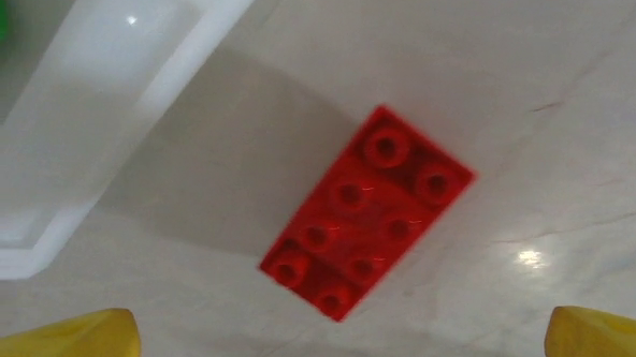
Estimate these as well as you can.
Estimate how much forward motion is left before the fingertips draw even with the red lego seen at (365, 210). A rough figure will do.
Roughly 0.03 m.
